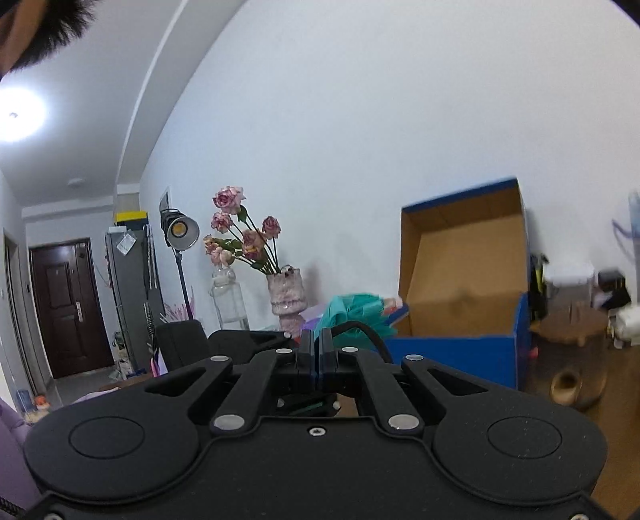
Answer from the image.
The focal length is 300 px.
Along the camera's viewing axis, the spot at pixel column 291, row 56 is 960 mm out.
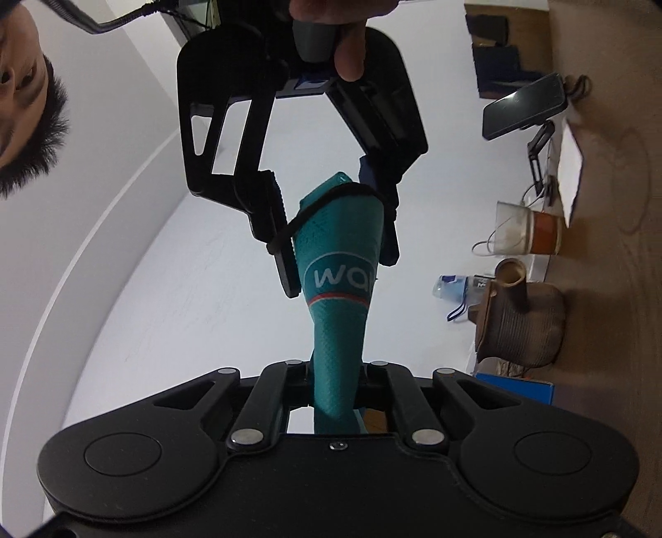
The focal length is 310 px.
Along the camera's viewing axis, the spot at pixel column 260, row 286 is 1023 mm out.
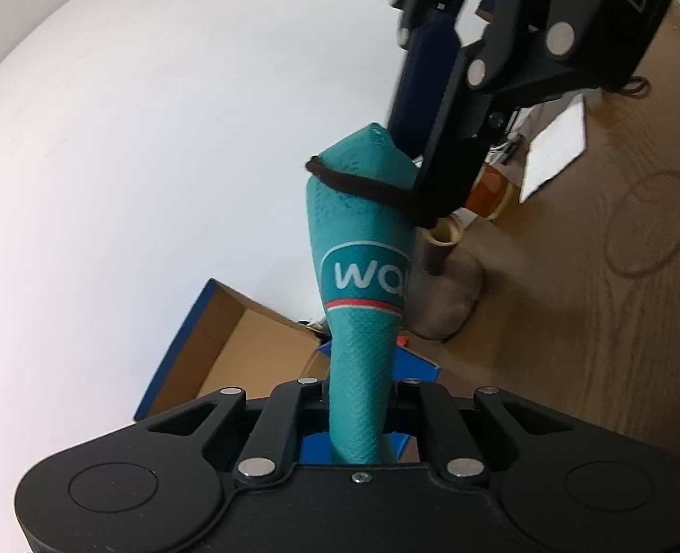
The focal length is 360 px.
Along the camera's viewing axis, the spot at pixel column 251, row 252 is 731 mm out.
